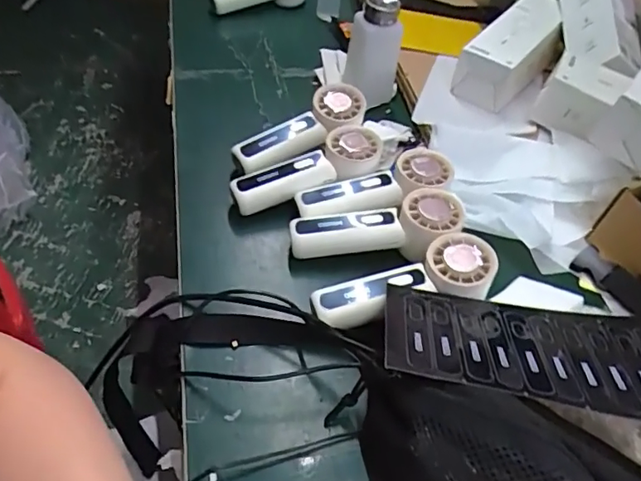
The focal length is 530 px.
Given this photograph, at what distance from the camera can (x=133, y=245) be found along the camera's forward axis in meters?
1.344

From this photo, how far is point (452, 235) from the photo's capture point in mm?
458

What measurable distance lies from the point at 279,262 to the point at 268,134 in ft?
0.476

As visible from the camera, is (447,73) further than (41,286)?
No

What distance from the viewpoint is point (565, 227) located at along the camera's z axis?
55.6cm

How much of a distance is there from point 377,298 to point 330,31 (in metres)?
0.567

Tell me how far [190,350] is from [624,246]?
1.420 feet

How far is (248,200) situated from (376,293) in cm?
16.1

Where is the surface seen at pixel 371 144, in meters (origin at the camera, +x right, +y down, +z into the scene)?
(0.051, -0.097, 0.531)

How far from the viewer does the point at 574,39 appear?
2.260 ft

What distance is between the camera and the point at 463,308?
41.3cm

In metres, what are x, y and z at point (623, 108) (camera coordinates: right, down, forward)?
(0.291, -0.127, 0.506)

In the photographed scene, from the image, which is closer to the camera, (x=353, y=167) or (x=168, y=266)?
(x=353, y=167)

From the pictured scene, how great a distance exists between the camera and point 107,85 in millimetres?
1903

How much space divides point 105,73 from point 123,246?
84.1 cm

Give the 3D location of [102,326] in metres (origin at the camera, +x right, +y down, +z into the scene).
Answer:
(-0.499, 0.197, 1.205)

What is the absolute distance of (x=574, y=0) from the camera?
2.348ft

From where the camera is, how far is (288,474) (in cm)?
36.2

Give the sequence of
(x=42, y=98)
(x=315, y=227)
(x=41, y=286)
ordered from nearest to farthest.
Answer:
(x=315, y=227) < (x=41, y=286) < (x=42, y=98)

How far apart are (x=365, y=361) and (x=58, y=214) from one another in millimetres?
1287

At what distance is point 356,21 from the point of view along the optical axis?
658 millimetres

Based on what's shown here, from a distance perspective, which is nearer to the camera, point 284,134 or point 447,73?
point 284,134

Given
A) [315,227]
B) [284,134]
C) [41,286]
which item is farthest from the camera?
[41,286]
